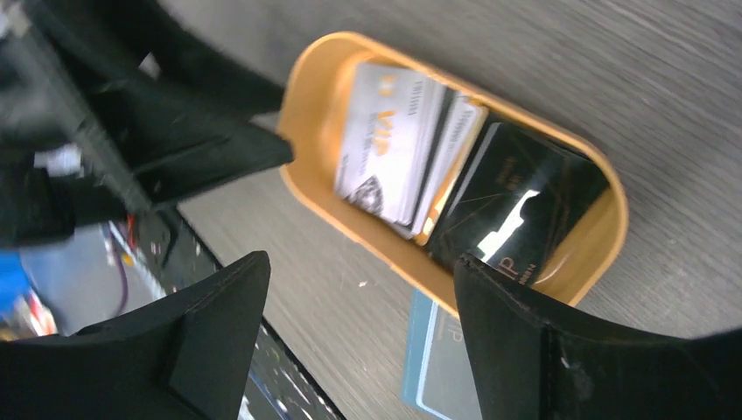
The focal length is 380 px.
What's the lateral misalignment of the white cards located at (389, 149) relative to the jaws? Answer in cm. 1.7 cm right
Along the line the hand is pointing, how far ahead of the fingertips does the black card located at (516, 210) lie? Answer in cm. 4.0 cm
How far would my fingertips travel in a straight line to get to the tray located at (306, 105)? Answer in cm. 13.0 cm
Horizontally speaking, is the black card located at (516, 210) right of the tool tip? yes
What is the distance between the camera and the white cards located at (389, 149)? Answer in cm. 22.0 cm
